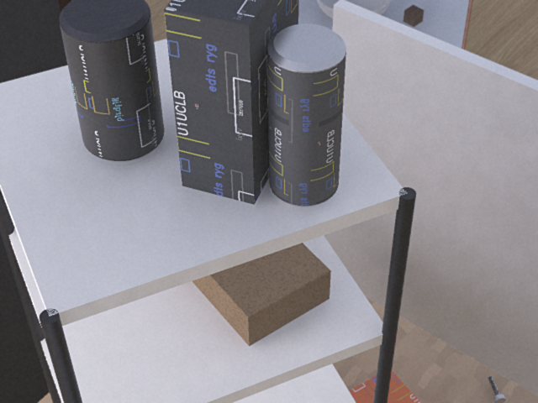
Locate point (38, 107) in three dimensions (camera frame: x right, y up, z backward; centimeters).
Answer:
(-19.5, 8.0, -80.7)

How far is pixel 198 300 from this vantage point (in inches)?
34.62

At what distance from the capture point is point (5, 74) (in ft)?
4.64

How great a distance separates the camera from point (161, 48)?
86.4 centimetres

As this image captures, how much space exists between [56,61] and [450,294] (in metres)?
0.75

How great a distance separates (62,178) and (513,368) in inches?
43.46

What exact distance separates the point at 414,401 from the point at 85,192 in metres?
0.57

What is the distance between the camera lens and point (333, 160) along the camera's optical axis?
694 mm

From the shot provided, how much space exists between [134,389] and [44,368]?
0.33 m

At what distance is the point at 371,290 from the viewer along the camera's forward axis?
5.793 ft

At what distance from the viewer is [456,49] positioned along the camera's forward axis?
1.33 m

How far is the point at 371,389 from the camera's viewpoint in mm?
1149

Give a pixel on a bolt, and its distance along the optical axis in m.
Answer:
[498, 396], 1.211 m

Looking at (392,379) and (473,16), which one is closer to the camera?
(392,379)

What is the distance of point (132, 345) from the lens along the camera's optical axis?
2.771 feet

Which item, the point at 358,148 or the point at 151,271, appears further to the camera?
the point at 358,148

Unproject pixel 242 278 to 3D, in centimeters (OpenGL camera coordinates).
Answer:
(-2.3, -6.8, -84.4)

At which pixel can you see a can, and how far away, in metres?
(113,76), 0.694 metres

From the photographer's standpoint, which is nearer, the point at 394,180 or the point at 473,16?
the point at 394,180
